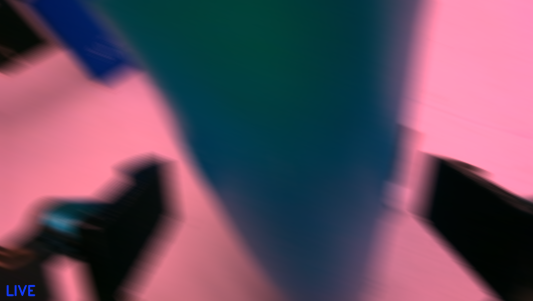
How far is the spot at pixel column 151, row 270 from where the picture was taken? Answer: Roughly 6.5 inches.
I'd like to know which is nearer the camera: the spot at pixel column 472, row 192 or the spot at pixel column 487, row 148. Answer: The closer one is the spot at pixel column 472, row 192.
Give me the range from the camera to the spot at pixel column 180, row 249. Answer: The spot at pixel column 180, row 249 sits about 6.7 inches away.
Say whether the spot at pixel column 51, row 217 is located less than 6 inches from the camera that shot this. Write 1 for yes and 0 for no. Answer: 1
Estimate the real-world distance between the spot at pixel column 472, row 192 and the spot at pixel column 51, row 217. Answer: Just about 4.4 inches.
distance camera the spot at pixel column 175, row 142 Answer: That's 9.3 inches.
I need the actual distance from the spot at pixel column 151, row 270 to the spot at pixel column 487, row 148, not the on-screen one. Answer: It's about 8.7 inches.
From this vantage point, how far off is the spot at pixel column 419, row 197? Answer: It's 6.3 inches away.
